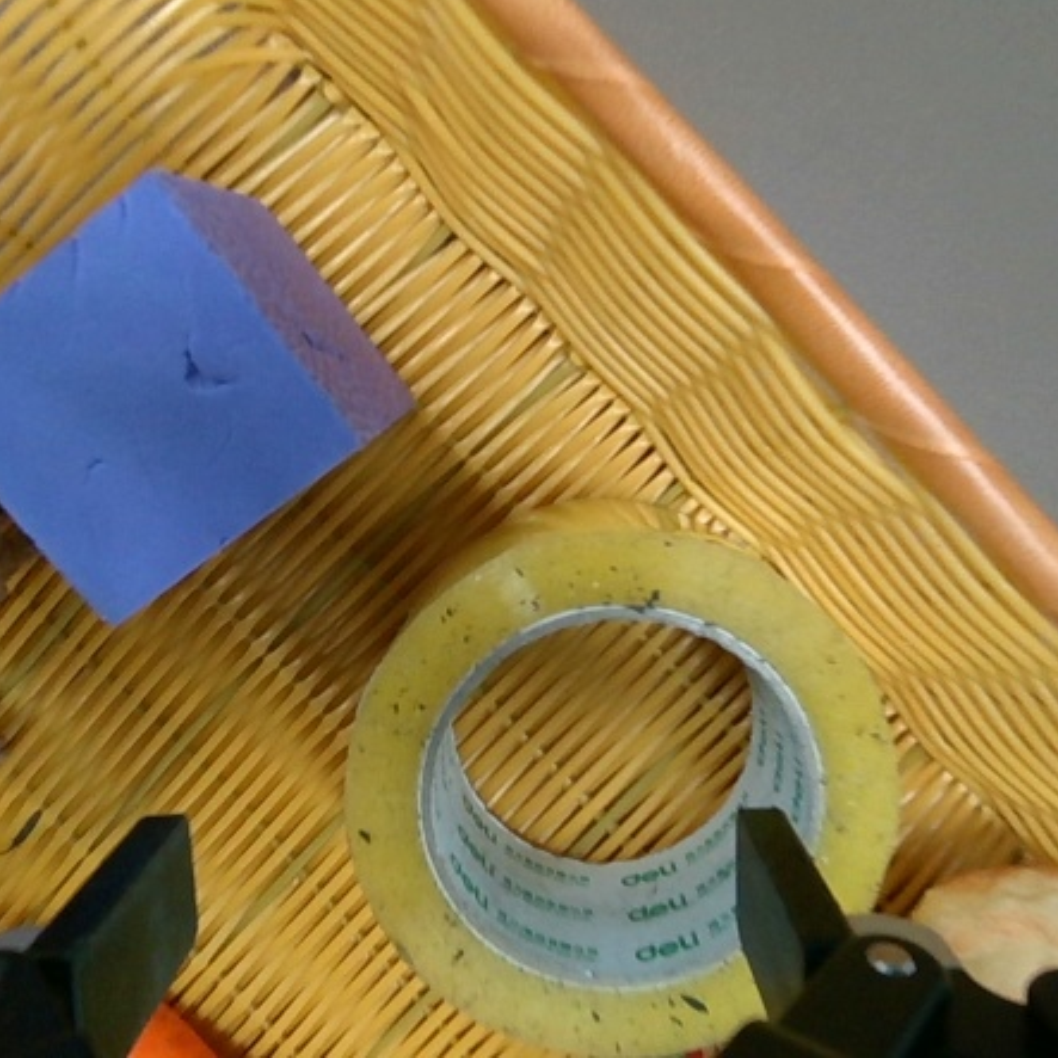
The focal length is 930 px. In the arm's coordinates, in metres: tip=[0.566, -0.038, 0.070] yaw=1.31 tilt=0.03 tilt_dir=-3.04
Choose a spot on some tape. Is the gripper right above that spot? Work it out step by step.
Tape: at (579, 956)
Spot straight below the gripper: (485, 701)
Gap right in the image ~ 0.021 m
Gap up in the image ~ -0.046 m
Image right, in the arm's axes = (cos(yaw), sin(yaw)) = (cos(1.31), sin(1.31)) = (0.258, 0.966)
Image up, in the arm's axes = (-sin(yaw), cos(yaw)) = (-0.966, 0.258)
Move = gap right * image right + gap up * image up = 0.021 * (0.258, 0.966) + (-0.046) * (-0.966, 0.258) = (0.050, 0.008) m
Goal = tip + move = (0.566, -0.038) + (0.050, 0.008) = (0.616, -0.030) m
Length of the move = sqrt(0.050**2 + 0.008**2) = 0.051 m
Lined up (within 0.02 m)? 0.051 >= 0.02, so no
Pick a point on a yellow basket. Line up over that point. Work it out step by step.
Yellow basket: at (600, 318)
Spot straight below the gripper: (485, 701)
Gap right in the image ~ 0.028 m
Gap up in the image ~ 0.092 m
Image right, in the arm's axes = (cos(yaw), sin(yaw)) = (cos(1.31), sin(1.31)) = (0.258, 0.966)
Image up, in the arm's axes = (-sin(yaw), cos(yaw)) = (-0.966, 0.258)
Move = gap right * image right + gap up * image up = 0.028 * (0.258, 0.966) + 0.092 * (-0.966, 0.258) = (-0.082, 0.051) m
Goal = tip + move = (0.566, -0.038) + (-0.082, 0.051) = (0.484, 0.013) m
Length of the move = sqrt((-0.082)**2 + 0.051**2) = 0.097 m
Lined up before the move (within 0.02 m)? 0.097 >= 0.02, so no
